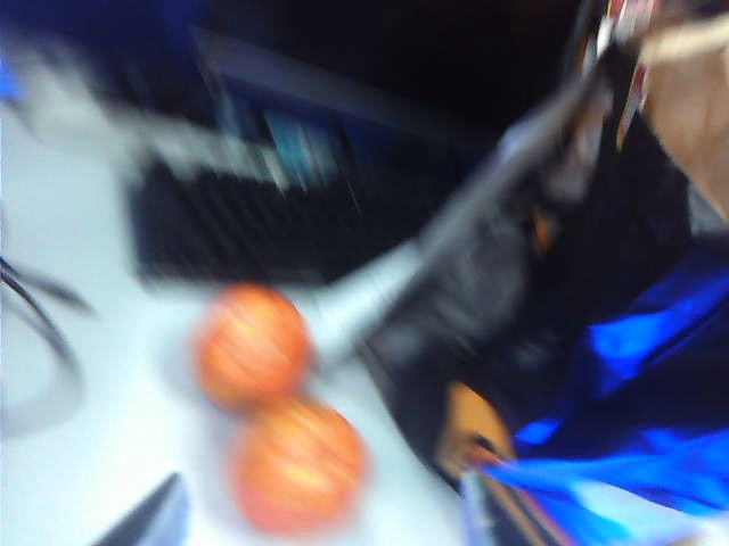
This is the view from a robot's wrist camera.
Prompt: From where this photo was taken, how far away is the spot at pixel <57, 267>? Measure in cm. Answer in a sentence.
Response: The spot at pixel <57, 267> appears at a camera distance of 35.6 centimetres.

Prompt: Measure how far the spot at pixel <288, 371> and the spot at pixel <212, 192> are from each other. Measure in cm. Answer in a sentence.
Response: The straight-line distance between the spot at pixel <288, 371> and the spot at pixel <212, 192> is 18.8 centimetres.

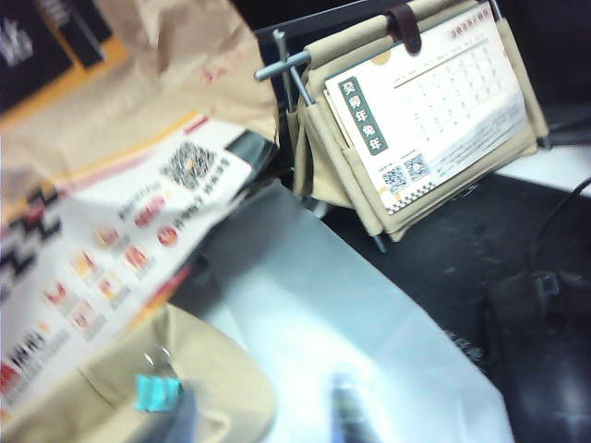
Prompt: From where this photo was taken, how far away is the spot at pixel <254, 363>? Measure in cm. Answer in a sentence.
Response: The spot at pixel <254, 363> appears at a camera distance of 26.9 centimetres.

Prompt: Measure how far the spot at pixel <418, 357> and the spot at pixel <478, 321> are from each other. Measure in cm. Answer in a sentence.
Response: The straight-line distance between the spot at pixel <418, 357> and the spot at pixel <478, 321> is 4.4 centimetres.

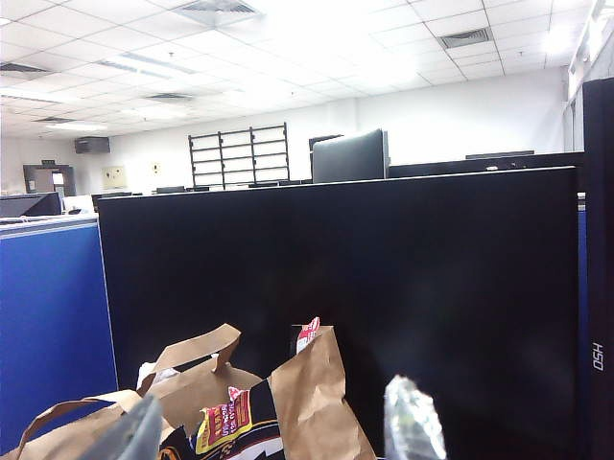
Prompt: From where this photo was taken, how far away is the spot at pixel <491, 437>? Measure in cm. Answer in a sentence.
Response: The spot at pixel <491, 437> appears at a camera distance of 52.6 centimetres.

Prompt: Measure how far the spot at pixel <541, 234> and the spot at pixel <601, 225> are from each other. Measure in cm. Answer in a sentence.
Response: The straight-line distance between the spot at pixel <541, 234> and the spot at pixel <601, 225> is 5.7 centimetres.

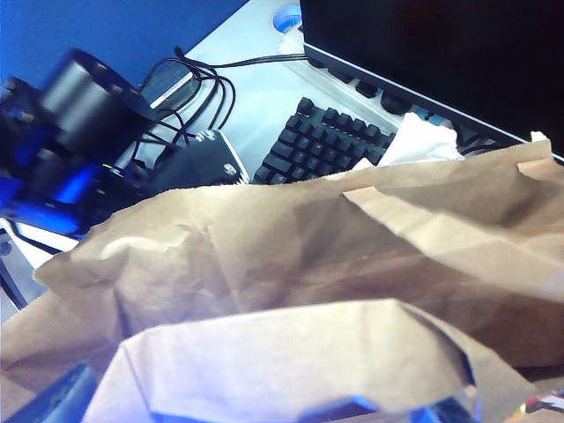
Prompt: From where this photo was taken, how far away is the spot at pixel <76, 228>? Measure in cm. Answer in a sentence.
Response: The spot at pixel <76, 228> appears at a camera distance of 28.9 centimetres.

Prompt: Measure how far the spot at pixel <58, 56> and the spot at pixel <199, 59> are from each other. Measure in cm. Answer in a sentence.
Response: The straight-line distance between the spot at pixel <58, 56> and the spot at pixel <199, 59> is 20.6 centimetres.

